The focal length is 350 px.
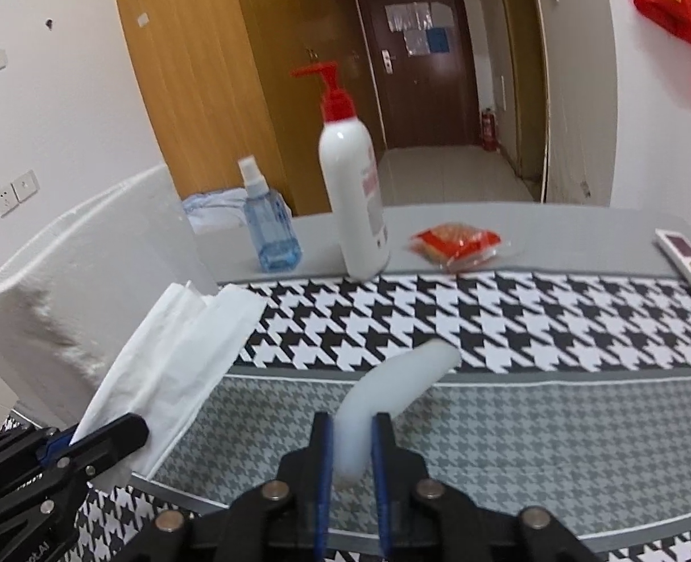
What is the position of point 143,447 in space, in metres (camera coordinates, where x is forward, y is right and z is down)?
(0.135, -0.101, 0.078)

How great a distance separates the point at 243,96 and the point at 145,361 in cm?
134.4

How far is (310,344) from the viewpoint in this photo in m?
0.27

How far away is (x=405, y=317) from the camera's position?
0.907 feet

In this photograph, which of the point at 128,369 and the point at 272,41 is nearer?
the point at 128,369

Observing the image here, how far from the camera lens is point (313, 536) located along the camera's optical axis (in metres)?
0.06

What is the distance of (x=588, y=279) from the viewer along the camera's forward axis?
267 mm

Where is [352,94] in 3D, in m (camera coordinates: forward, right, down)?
(2.453, 0.051, -1.465)

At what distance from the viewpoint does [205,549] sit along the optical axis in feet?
0.18

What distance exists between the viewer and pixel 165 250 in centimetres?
23.6

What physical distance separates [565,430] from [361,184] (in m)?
0.23

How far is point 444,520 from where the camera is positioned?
0.198ft

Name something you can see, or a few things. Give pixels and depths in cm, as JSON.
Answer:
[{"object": "red snack packet", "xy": [455, 243], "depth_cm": 31.1}, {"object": "white pump bottle", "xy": [353, 195], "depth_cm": 28.3}, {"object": "blue spray bottle", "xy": [268, 218], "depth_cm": 35.0}]

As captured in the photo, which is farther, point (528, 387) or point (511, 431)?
point (528, 387)

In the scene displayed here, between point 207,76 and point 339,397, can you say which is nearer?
point 339,397

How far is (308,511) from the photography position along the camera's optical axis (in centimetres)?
6.6

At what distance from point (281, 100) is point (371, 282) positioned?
1307mm

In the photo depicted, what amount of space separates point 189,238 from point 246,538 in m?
0.25
